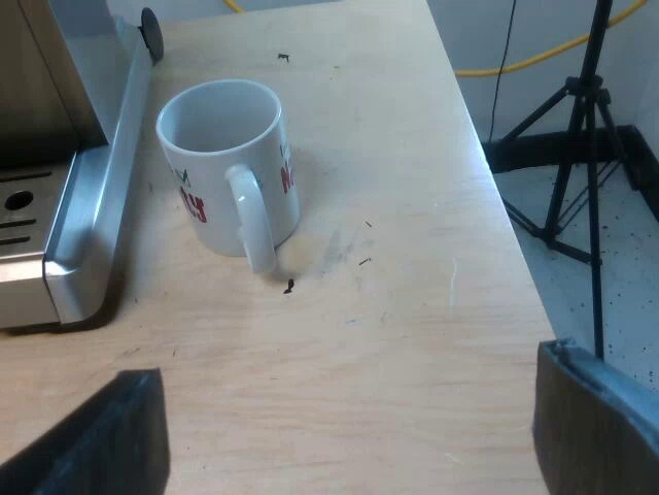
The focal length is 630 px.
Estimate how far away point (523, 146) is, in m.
1.503
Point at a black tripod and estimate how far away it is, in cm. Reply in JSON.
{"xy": [577, 133], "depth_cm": 121.8}
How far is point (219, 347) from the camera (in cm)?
40.1
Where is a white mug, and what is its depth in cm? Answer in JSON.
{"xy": [220, 155], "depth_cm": 38.3}
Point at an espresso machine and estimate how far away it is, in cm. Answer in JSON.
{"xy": [63, 227], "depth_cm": 40.4}
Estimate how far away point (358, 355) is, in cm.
38.9
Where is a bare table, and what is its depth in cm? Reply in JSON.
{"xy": [412, 340], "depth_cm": 39.3}
